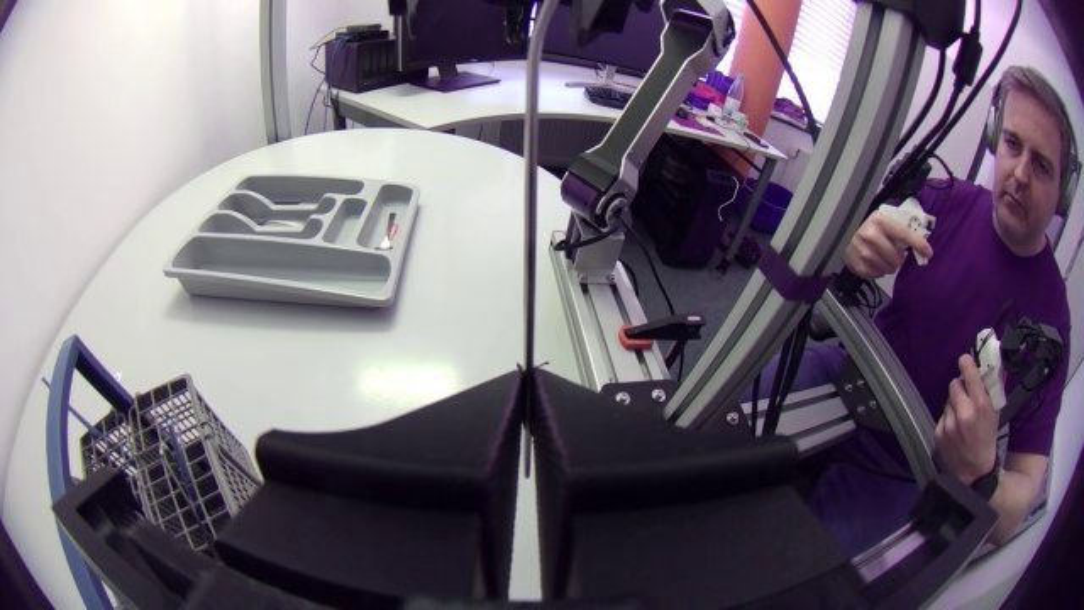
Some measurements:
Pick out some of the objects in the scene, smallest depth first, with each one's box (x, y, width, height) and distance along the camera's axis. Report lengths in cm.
orange black clamp: [618, 313, 87, 53]; 40.8 cm
white desk: [3, 129, 575, 479]; 45.4 cm
gray cutlery tray: [164, 175, 254, 132]; 45.5 cm
white desk: [334, 61, 452, 202]; 110.3 cm
black desktop computer: [324, 24, 103, 69]; 111.6 cm
black computer monitor: [396, 0, 131, 92]; 114.1 cm
black computer monitor: [544, 2, 120, 84]; 156.3 cm
black desktop computer: [632, 136, 110, 132]; 173.6 cm

